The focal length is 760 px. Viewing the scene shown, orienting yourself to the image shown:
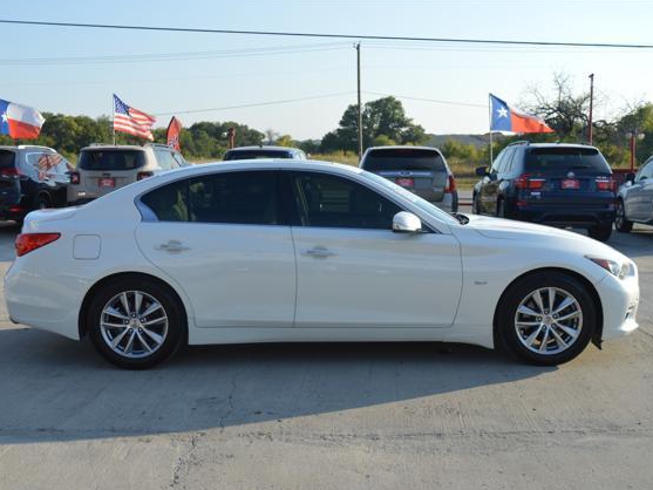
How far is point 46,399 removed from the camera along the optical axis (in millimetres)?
5192

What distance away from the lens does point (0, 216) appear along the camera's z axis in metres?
14.6

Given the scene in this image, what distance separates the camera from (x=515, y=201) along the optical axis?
12871 mm

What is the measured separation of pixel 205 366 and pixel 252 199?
1.34 m

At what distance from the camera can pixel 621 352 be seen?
624 centimetres

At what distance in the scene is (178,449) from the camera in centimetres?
433

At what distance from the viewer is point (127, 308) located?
18.7 ft

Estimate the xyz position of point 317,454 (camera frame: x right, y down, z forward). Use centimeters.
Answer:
(-5, 117, 425)

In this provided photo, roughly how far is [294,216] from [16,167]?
10.7 meters

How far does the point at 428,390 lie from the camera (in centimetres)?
528

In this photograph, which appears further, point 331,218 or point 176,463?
point 331,218

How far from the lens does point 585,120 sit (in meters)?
58.9

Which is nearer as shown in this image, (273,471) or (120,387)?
(273,471)

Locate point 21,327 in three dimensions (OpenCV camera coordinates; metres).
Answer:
(-2.91, 0.79, 7.23)

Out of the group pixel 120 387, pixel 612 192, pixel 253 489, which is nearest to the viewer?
pixel 253 489

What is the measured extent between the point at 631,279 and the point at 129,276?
385 cm

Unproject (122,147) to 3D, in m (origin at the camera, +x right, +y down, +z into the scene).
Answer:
(-3.91, -1.88, 14.54)

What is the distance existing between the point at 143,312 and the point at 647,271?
7.41 meters

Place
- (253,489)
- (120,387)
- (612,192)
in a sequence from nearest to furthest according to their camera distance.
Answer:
(253,489), (120,387), (612,192)

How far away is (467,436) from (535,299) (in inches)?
63.1

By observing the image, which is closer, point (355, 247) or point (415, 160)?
point (355, 247)

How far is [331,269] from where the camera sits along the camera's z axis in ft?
18.5

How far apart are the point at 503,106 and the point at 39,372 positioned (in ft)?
80.3
